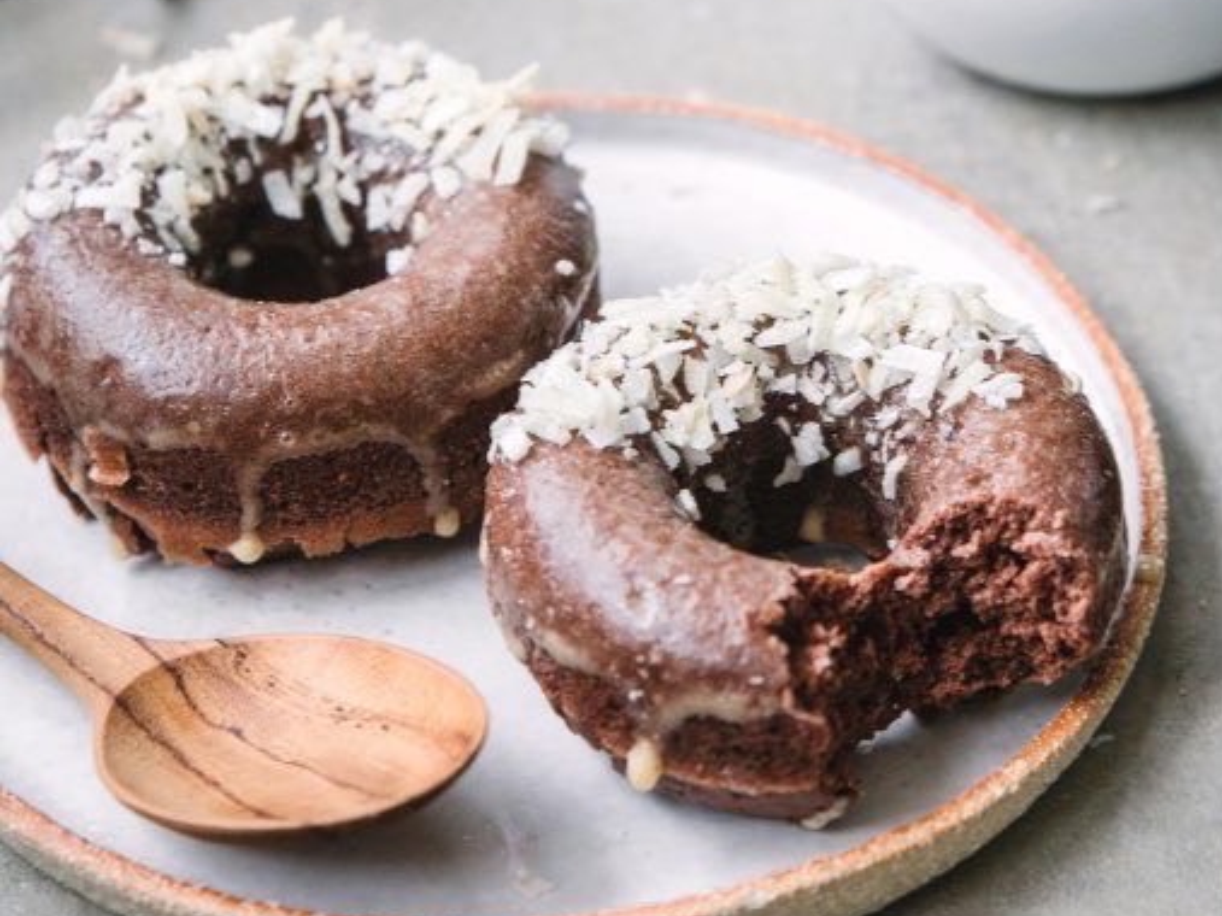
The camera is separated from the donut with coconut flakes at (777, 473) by 520 mm.
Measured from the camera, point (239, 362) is 515 mm away.
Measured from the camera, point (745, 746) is 485 mm away.
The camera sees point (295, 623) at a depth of 522 mm.
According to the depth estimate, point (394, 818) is 489 mm from the camera.
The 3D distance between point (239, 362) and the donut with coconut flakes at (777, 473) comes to 70 mm.
